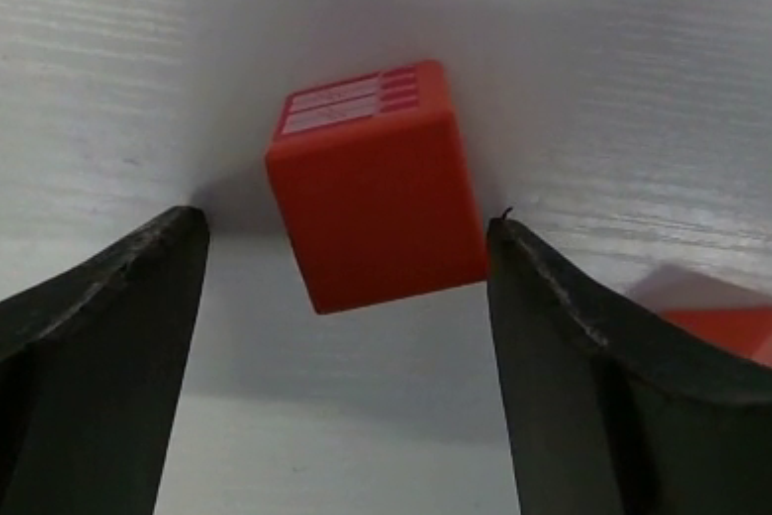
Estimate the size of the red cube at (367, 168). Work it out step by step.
Actual span ≈ 3.9 cm
Endpoints: (346, 79), (399, 298)
Span in the image = √((399 − 346)² + (298 − 79)²) = 225 px
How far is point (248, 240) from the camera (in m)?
0.15
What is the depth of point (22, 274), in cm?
15.7
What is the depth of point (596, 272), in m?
0.16
